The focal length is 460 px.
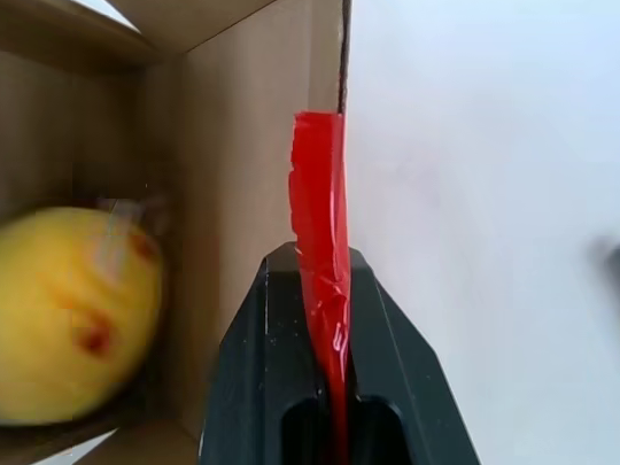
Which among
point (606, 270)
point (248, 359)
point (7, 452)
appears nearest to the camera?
point (248, 359)

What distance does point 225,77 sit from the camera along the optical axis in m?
0.140

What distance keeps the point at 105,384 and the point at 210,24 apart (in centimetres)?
11.4

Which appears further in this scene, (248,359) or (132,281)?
(132,281)

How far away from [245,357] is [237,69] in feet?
0.334

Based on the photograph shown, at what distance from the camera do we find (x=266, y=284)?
0.238 ft

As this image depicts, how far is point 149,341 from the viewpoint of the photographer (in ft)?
0.460

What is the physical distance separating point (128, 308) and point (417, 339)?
9.6cm

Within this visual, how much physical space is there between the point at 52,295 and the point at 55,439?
42 millimetres

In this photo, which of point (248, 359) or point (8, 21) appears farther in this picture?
point (8, 21)

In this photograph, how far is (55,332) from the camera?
123mm

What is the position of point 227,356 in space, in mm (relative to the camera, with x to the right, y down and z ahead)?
(-11, 17, 61)

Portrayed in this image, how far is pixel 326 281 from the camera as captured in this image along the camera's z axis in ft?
0.207

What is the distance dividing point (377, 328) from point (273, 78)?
0.275 ft

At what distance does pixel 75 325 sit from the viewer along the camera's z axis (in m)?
0.125

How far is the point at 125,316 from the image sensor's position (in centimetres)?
13.2

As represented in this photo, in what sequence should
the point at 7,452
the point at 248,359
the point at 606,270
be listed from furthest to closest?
the point at 606,270
the point at 7,452
the point at 248,359

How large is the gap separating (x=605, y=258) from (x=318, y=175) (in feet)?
0.492

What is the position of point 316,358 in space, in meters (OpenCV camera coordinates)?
(0.001, 0.017, 0.061)

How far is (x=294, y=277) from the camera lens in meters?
0.074

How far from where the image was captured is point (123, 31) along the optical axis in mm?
150

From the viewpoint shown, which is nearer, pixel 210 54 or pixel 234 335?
pixel 234 335

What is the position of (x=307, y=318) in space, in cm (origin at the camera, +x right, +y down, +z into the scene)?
(0.0, 1.2, 6.5)
